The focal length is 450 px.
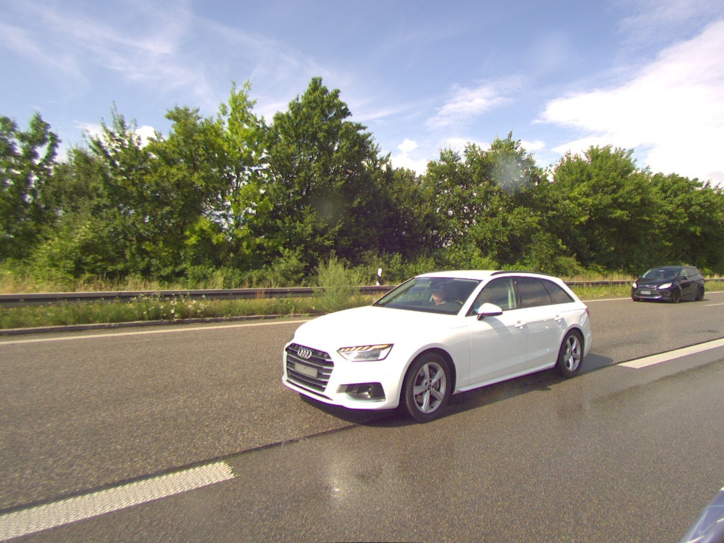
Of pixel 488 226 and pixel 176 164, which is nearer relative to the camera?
pixel 176 164

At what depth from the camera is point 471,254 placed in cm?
2577

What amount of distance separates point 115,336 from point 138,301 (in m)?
2.37

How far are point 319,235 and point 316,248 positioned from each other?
19.8 inches

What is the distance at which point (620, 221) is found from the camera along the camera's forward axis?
114 feet

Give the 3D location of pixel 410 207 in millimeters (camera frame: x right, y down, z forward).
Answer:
(2581, -3303, 23733)

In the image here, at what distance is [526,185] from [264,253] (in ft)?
51.6

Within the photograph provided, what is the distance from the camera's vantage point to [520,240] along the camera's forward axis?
26.3 meters

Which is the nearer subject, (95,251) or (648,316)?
(648,316)

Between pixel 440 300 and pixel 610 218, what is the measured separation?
29213 mm

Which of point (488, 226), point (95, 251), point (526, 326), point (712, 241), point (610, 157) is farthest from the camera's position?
point (712, 241)

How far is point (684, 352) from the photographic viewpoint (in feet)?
25.0

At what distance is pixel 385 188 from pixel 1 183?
16.8 m

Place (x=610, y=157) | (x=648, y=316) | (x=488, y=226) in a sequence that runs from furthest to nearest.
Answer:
(x=610, y=157), (x=488, y=226), (x=648, y=316)

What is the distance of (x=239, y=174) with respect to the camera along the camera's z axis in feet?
62.0

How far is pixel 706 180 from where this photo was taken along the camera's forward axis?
3939 centimetres

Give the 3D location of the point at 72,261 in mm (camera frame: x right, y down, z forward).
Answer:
(-8815, -294, 13965)

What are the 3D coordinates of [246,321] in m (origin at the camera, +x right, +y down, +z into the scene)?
(-2.92, 1.22, 11.50)

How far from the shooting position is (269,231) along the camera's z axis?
17.9 metres

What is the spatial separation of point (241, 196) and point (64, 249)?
5740 millimetres

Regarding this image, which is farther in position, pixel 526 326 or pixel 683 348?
pixel 683 348

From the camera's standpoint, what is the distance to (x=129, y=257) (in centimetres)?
1476

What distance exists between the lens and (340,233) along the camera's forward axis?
750 inches
